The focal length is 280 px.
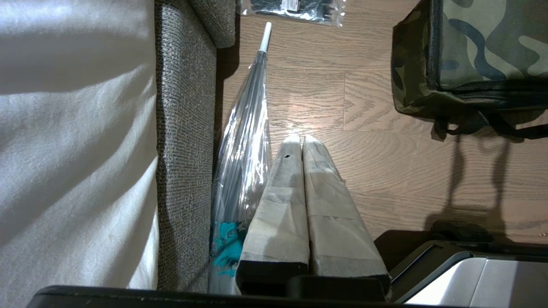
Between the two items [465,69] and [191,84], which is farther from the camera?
[465,69]

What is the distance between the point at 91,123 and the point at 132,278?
0.454ft

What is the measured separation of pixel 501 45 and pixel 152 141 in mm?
535

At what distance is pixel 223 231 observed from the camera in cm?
52.3

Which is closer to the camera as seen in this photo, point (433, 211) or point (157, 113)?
point (157, 113)

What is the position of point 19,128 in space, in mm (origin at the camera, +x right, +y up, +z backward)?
(-123, 15, -135)

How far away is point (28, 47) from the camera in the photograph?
0.452ft

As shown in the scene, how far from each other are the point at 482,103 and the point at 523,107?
7.2 cm

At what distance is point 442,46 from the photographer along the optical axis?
0.451m

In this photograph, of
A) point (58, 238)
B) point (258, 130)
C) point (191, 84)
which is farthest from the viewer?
point (258, 130)

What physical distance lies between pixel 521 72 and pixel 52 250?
62.3 cm

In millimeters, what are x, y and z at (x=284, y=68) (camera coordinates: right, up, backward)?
(25, 203, -625)

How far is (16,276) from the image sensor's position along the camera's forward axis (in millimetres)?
141

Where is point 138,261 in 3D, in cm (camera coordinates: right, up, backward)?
(-12.0, -9.2, -24.7)

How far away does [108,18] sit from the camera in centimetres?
19.8

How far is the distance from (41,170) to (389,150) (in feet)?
1.970

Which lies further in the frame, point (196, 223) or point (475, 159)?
point (475, 159)

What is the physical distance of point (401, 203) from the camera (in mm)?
608

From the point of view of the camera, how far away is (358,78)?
61.9cm

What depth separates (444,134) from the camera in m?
0.606

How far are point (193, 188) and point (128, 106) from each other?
0.587ft

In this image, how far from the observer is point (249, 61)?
2.070ft

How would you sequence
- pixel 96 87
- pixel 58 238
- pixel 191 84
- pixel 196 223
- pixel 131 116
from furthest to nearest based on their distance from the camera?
pixel 196 223 → pixel 191 84 → pixel 131 116 → pixel 96 87 → pixel 58 238
